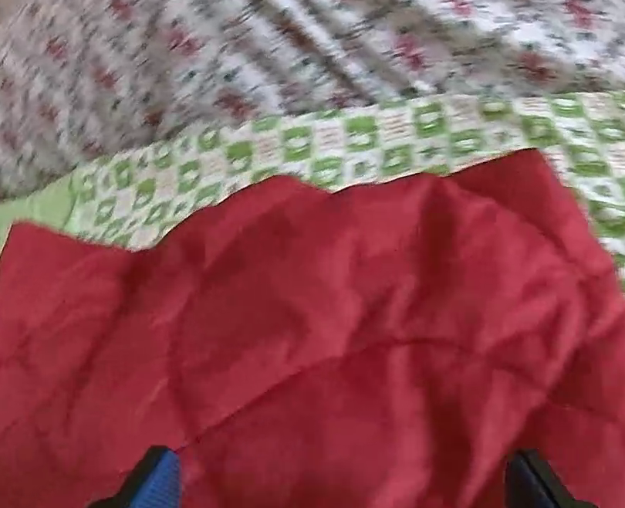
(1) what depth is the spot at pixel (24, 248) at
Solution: 36.4cm
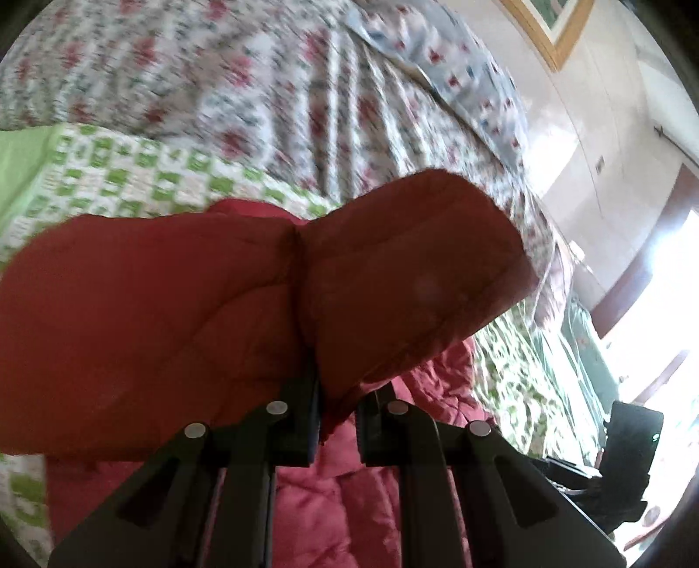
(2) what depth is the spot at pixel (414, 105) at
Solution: 37.9cm
